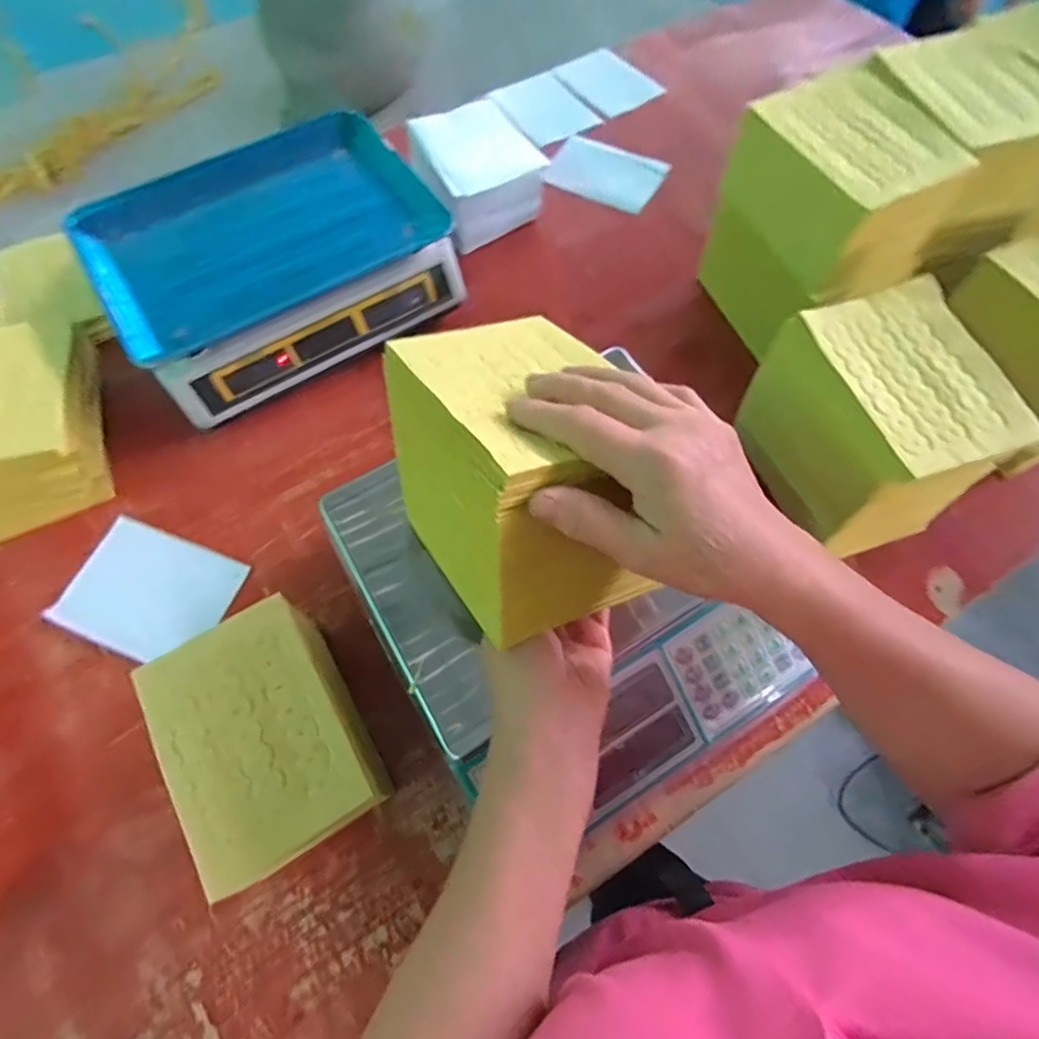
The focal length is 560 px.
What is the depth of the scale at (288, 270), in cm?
60.8
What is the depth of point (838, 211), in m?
0.508
